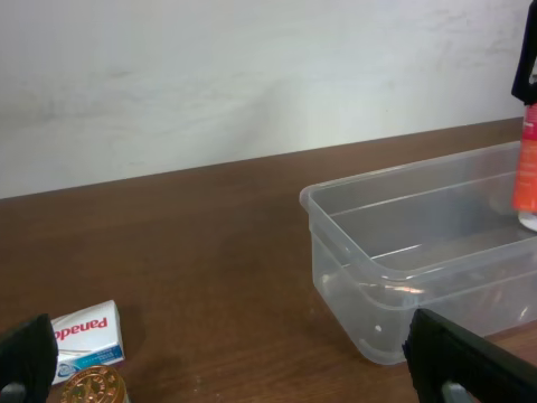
What lateral offset separates the small gold-lidded jar from the gripper's fingertips?
0.084 m to the left
How far is the small gold-lidded jar from where the picture was taken?
Approx. 0.221 m
how about the small gold-lidded jar, up or down from the tool axis in the gripper cam?
Down
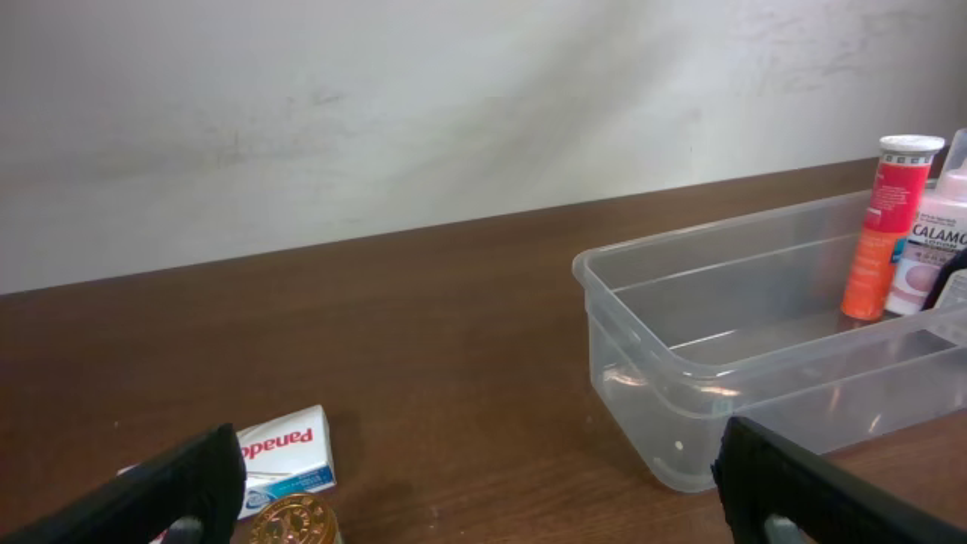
What lateral offset separates the white bottle from the gripper's fingertips?
0.324 m to the right
How far is the white bottle from where the picture was taken?
Approx. 0.346 m
how about the small gold-lidded jar, up or down from the tool axis in the gripper cam?
Down
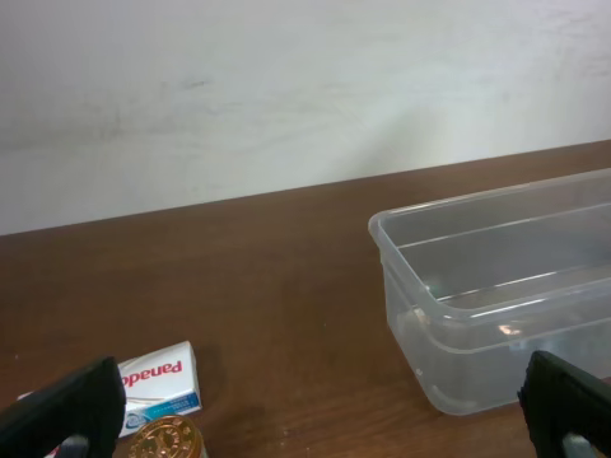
What lateral offset separates the small gold-lidded jar from the gripper's fingertips?
0.084 m to the left
How far is the small gold-lidded jar from where the picture was taken?
Approx. 0.221 m
how about the small gold-lidded jar, up or down from the tool axis in the gripper cam?
Down
